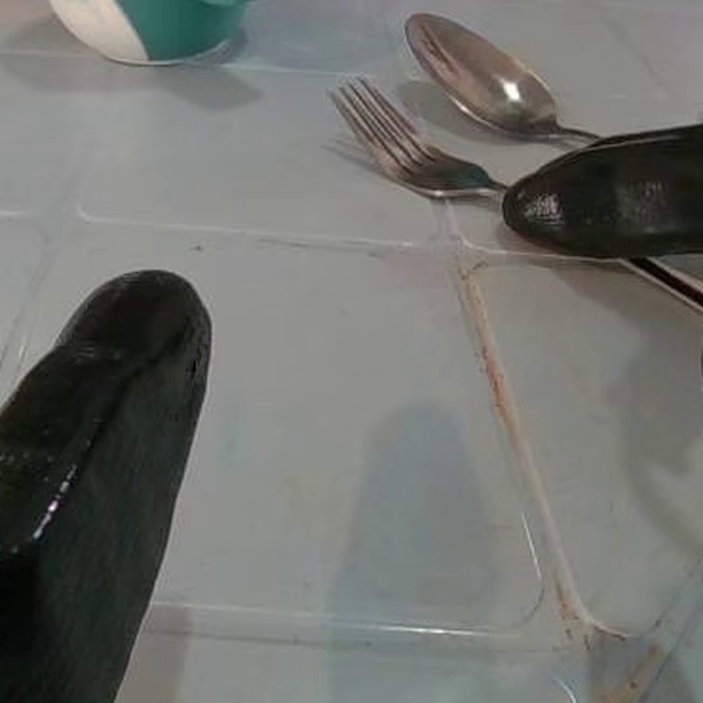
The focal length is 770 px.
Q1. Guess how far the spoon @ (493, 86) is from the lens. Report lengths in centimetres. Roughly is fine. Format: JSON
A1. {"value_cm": 26}

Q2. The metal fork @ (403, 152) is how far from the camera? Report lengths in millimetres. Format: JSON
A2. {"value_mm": 241}

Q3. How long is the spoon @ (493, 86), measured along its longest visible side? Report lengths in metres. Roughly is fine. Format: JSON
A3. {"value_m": 0.07}

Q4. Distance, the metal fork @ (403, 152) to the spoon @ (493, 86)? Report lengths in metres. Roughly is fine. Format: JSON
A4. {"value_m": 0.04}

